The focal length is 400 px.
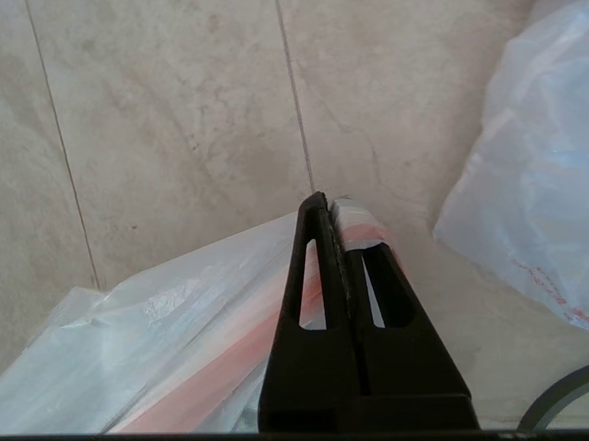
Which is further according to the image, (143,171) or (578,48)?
(143,171)

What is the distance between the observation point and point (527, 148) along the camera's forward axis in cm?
28.1

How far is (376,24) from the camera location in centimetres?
38.8

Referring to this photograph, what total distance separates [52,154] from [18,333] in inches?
10.75

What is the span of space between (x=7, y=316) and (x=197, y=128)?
1.366ft

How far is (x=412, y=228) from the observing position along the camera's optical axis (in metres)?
0.40

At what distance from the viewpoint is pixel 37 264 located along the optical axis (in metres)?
0.55

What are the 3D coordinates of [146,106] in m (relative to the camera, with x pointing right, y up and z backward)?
(-0.174, 0.135, -0.470)

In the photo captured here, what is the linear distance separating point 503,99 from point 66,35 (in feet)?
1.64

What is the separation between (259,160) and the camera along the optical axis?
439 mm

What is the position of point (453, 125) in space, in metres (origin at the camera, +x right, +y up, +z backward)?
(0.155, 0.093, -0.380)

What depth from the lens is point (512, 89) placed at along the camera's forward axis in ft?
0.94

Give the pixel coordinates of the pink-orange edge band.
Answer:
(312, 293)

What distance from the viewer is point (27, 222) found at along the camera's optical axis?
1.791 ft

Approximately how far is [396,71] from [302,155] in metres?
0.13

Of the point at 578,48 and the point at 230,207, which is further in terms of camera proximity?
the point at 230,207

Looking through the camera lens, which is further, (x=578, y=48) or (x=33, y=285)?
(x=33, y=285)

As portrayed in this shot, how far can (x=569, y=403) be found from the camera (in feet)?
1.24
